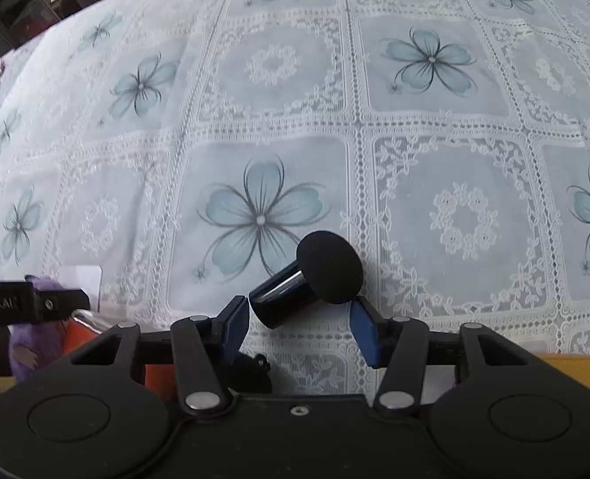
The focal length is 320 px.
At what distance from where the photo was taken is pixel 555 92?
0.636 feet

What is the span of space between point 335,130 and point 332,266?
11.0cm

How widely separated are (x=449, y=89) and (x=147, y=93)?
25.2cm

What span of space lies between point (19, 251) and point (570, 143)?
1.599 ft

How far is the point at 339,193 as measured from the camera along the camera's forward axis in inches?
7.80

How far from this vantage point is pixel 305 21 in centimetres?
24.9

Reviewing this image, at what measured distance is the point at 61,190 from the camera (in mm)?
240

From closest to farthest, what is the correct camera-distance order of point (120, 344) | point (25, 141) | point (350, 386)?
point (120, 344), point (350, 386), point (25, 141)

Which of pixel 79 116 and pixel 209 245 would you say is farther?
pixel 79 116

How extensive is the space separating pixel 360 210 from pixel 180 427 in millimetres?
163

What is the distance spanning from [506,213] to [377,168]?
8.9 centimetres

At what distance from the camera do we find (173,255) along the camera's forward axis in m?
0.204

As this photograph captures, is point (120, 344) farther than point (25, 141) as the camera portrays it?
No

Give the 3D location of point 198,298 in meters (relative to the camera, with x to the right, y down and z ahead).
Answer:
(-0.059, 0.036, 0.194)

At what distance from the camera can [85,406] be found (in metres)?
0.049

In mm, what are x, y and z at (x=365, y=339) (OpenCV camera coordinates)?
(25, 36, 114)

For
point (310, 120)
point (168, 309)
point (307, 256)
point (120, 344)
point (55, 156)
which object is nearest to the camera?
point (120, 344)

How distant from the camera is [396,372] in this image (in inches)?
2.68

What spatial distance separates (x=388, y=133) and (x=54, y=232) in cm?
27.8

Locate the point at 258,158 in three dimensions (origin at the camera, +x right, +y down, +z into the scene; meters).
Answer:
(-0.024, -0.053, 0.212)

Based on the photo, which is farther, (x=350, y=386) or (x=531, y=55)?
(x=531, y=55)

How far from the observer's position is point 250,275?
0.192m

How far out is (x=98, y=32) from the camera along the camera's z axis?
0.315 meters
